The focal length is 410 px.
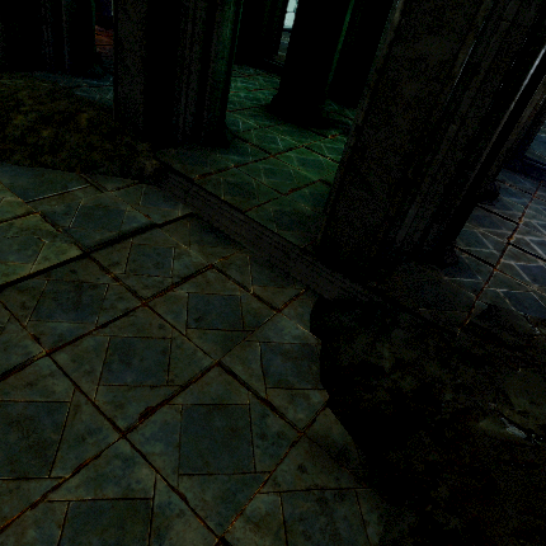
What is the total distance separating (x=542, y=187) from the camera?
741cm

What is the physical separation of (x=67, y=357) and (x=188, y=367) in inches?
32.5

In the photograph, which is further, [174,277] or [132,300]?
[174,277]

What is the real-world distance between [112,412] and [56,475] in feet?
1.46

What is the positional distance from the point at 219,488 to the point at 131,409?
2.42ft

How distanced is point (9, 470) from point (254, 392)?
1.49 metres

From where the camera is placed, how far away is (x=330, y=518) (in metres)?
2.34

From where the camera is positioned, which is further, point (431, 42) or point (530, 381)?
point (530, 381)

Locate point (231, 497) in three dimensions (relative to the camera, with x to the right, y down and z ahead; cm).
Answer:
(-24, 126, 233)

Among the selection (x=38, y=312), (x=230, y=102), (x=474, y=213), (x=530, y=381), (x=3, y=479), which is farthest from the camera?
(x=230, y=102)

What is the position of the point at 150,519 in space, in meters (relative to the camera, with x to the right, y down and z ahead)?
(-0.65, 1.29, 2.15)

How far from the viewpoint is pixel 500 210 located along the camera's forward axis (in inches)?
236

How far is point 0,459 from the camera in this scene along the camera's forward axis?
2.20 m

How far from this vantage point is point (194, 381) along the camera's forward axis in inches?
113

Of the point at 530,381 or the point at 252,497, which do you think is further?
the point at 530,381

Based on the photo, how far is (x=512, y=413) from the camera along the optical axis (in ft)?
9.83

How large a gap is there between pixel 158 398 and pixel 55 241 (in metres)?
1.86

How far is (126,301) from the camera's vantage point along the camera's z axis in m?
3.28

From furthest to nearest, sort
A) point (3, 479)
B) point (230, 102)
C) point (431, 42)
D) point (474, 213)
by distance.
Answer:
point (230, 102), point (474, 213), point (431, 42), point (3, 479)

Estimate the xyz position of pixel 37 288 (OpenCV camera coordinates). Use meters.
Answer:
(-1.88, 0.12, 3.17)

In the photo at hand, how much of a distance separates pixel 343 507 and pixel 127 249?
2730mm

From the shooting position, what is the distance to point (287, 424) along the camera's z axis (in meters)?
2.76

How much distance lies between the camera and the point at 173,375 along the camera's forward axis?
286 centimetres
